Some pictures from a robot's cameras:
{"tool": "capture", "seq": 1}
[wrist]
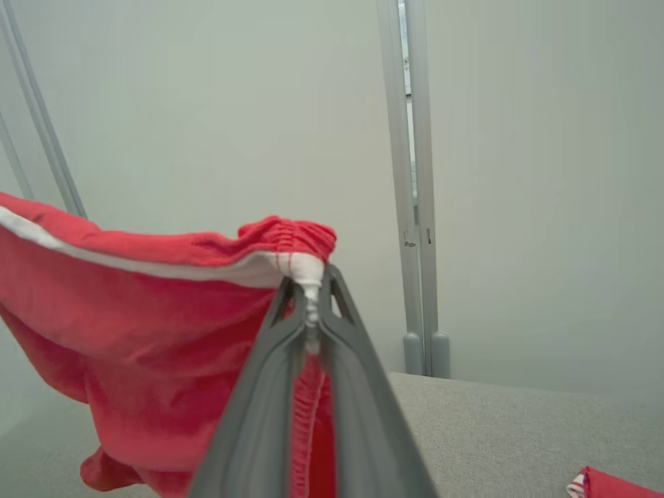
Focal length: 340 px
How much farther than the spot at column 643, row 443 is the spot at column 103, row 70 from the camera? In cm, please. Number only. 39.2
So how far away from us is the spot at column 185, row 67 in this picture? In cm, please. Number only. 71.6
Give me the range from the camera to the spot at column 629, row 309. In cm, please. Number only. 63.9
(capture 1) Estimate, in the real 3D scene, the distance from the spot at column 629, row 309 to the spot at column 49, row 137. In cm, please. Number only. 136.9
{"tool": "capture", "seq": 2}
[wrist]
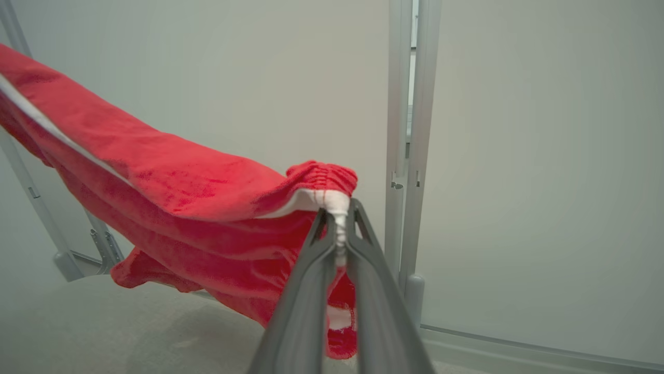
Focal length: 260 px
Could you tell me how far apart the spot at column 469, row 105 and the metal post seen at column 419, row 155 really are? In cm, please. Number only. 11.1
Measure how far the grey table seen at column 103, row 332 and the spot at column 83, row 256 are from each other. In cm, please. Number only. 59.6
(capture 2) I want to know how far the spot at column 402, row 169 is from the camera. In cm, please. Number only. 47.1
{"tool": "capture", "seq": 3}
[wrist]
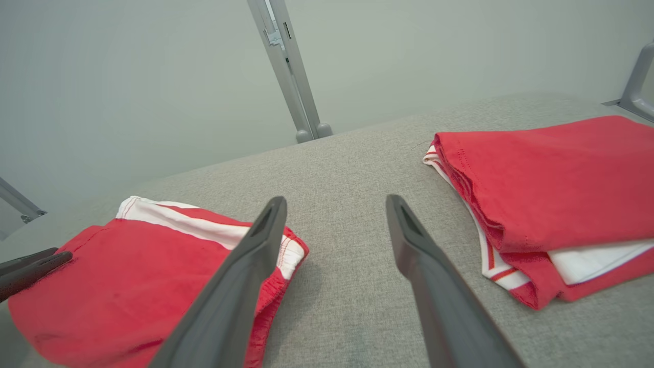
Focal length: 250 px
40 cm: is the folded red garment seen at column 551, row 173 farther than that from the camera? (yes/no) no
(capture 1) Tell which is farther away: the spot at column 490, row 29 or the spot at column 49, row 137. spot at column 49, row 137
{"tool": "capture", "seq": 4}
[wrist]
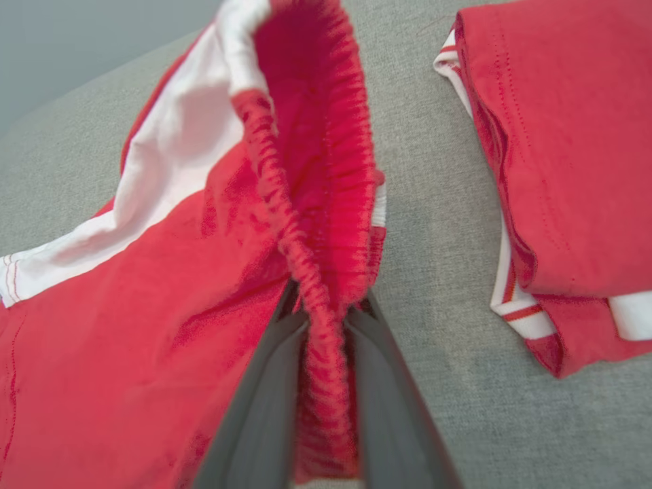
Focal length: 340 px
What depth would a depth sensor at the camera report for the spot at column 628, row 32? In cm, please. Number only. 13.5
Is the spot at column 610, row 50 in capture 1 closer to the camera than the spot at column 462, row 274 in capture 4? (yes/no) no
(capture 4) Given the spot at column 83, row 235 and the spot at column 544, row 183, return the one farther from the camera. spot at column 83, row 235
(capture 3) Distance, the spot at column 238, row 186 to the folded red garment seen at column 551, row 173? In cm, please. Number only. 31.6
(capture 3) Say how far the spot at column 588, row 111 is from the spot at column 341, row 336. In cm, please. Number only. 37.3
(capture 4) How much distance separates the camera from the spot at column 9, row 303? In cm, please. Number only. 23.3
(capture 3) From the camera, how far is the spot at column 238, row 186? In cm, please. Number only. 32.3
